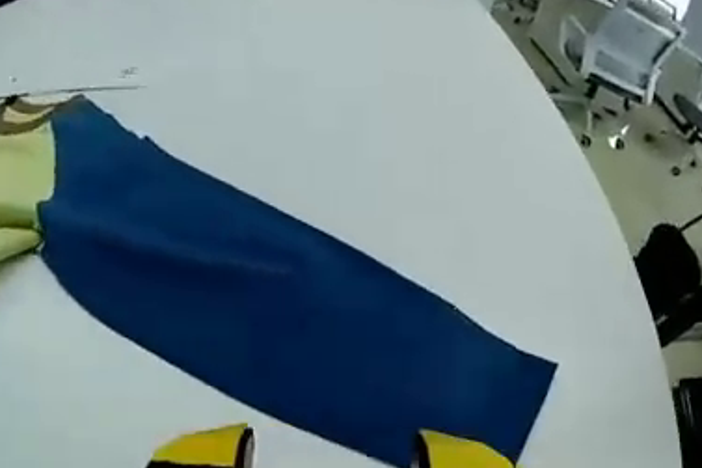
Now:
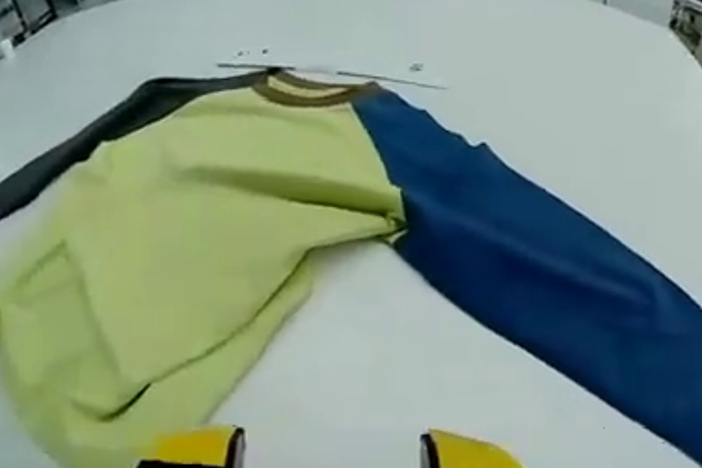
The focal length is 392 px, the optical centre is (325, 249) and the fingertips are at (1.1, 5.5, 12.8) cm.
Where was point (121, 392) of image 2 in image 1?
out of view
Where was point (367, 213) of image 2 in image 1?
[24, 229]
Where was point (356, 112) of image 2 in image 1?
[53, 130]
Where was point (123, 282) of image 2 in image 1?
out of view
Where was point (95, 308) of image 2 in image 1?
out of view
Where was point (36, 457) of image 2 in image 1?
out of view
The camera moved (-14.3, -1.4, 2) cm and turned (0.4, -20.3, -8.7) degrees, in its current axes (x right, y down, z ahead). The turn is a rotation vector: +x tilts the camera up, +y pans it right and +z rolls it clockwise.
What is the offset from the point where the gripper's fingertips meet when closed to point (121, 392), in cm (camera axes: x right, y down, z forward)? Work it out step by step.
Match in image 1: out of view, so can't triangulate
Depth ≈ 19.1 cm
Right of the camera ≈ -11.6 cm
Down from the camera ≈ 8.1 cm
Offset = (right, down, depth) - fingertips = (-11.6, 8.1, 19.1) - (1.1, 5.5, 12.8) = (-12.7, 2.6, 6.3) cm
Between the fingers? no
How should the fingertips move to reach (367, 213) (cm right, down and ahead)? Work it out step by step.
Match in image 1: (24, 229)
Lens distortion: too large to triangulate
Depth ≈ 24.6 cm
Right of the camera = (x - centre x) × depth / focal length = (367 - 325) × 24.6 / 392 = 2.6 cm
Down from the camera = (y - centre y) × depth / focal length = (213 - 249) × 24.6 / 392 = -2.3 cm
Offset = (right, down, depth) - fingertips = (2.6, -2.3, 24.6) - (1.1, 5.5, 12.8) = (1.5, -7.8, 11.8) cm
Between the fingers? no
